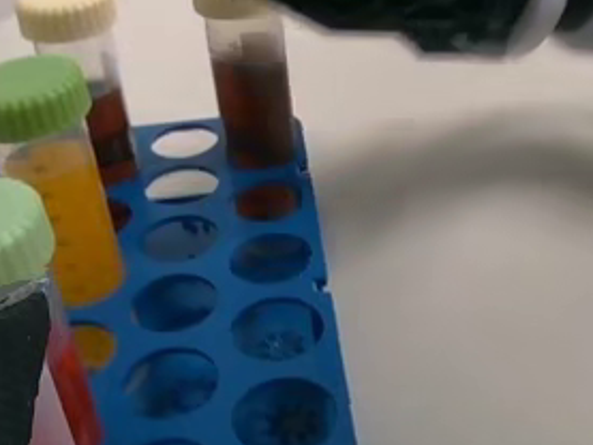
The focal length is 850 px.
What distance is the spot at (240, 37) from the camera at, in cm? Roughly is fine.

around 29cm

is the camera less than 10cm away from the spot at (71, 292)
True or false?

false

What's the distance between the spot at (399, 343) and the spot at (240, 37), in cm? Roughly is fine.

around 12cm

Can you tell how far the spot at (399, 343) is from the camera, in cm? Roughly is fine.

around 30cm

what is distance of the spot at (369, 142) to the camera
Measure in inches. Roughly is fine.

around 16in

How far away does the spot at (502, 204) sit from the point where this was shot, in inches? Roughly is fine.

around 14in

